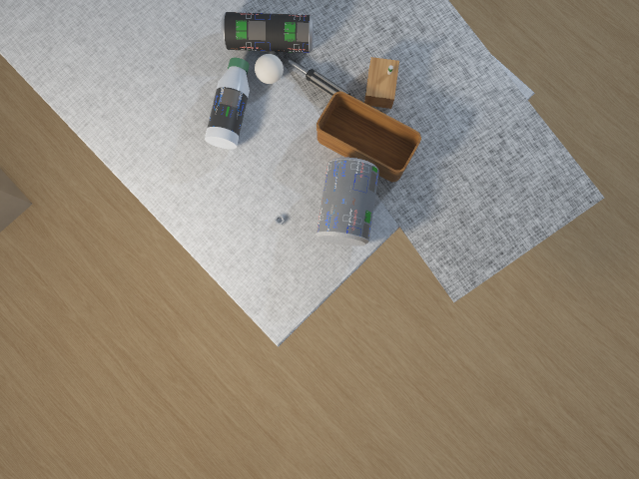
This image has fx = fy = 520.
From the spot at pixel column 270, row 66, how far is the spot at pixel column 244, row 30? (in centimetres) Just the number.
6.5

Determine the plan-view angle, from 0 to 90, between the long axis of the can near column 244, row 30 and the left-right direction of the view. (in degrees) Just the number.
3

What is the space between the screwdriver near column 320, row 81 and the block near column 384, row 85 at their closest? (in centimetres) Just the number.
2.1

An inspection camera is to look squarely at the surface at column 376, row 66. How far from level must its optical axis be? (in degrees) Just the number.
90

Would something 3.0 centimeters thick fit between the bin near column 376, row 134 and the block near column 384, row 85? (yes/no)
No

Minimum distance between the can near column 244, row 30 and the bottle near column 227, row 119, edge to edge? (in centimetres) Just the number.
2.0

